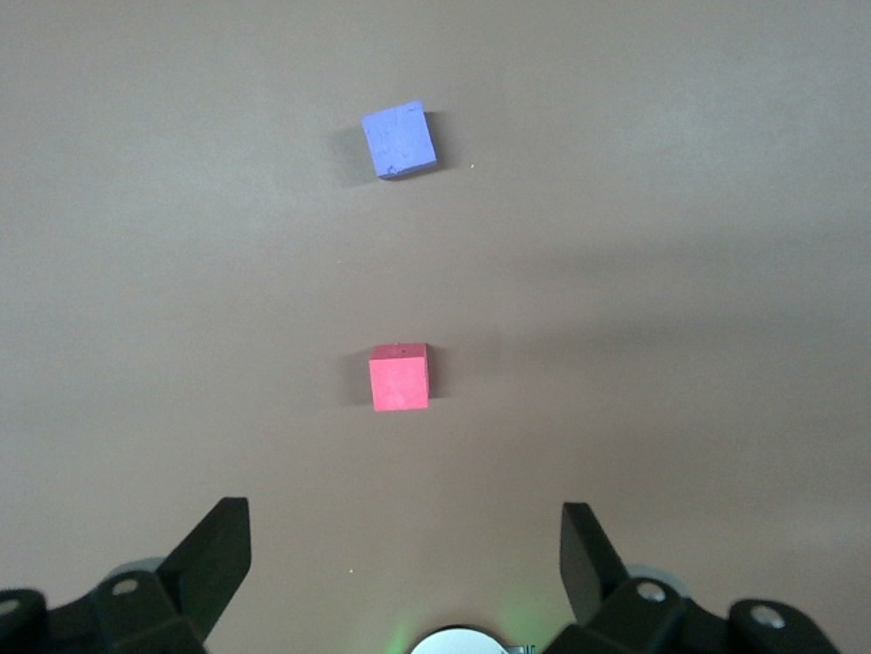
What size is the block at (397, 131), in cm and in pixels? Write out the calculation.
Real span ≈ 6.5 cm
Edges: (390, 107), (409, 173)
Span in the image = √((409 − 390)² + (173 − 107)²) = 69 px
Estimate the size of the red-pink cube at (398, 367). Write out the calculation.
Real span ≈ 7.6 cm
Edges: (397, 343), (400, 409)
Span in the image = √((400 − 397)² + (409 − 343)²) = 66 px
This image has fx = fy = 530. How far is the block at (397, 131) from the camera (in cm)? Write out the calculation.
Depth = focal length × real span / span in the image = 530 × 6.5 / 69 = 49.9 cm
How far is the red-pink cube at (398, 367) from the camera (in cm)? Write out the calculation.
Depth = focal length × real span / span in the image = 530 × 7.6 / 66 = 61.0 cm
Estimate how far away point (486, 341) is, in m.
0.63
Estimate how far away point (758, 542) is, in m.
0.69
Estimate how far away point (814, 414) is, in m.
0.65
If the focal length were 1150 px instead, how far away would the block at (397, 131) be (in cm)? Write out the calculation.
Depth = focal length × real span / span in the image = 1150 × 6.5 / 69 = 108.3 cm
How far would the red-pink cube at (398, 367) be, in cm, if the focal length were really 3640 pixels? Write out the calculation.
Depth = focal length × real span / span in the image = 3640 × 7.6 / 66 = 419.2 cm
